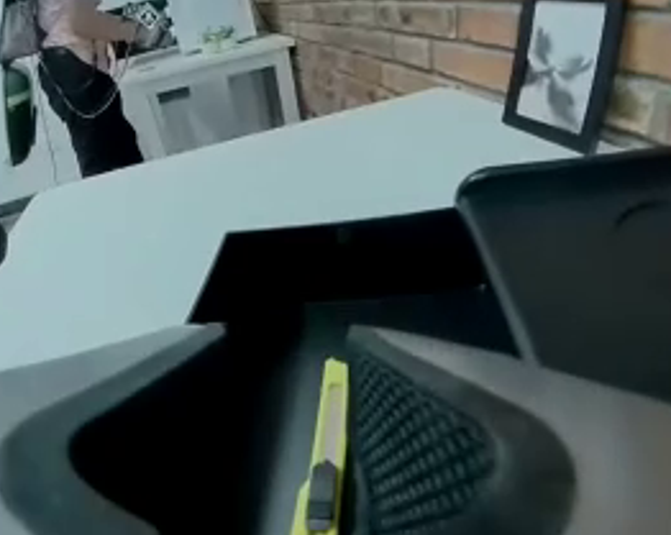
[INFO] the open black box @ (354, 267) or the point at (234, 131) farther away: point at (234, 131)
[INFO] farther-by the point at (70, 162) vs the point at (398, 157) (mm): 1455
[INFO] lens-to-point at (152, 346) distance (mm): 99
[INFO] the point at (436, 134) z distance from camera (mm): 405
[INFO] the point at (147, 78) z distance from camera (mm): 1013
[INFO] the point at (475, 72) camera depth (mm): 465
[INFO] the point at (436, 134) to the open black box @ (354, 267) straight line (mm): 261
